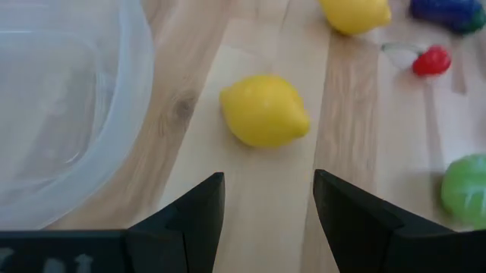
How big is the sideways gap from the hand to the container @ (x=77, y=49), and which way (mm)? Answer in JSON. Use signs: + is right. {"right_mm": -125}
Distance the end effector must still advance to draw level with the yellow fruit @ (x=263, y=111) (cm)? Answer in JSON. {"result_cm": 4.0}
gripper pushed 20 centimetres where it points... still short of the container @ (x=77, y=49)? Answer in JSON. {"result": false}
